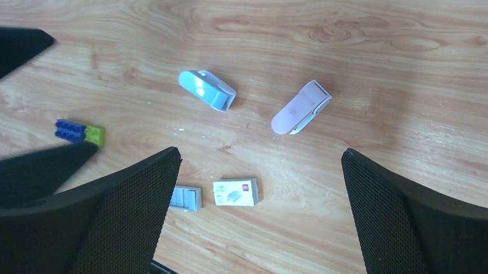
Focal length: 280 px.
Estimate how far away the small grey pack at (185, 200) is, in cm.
39.7
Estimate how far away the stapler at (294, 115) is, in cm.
28.9
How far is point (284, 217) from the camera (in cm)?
33.6
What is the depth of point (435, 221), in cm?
6.5
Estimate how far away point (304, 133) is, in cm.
32.1
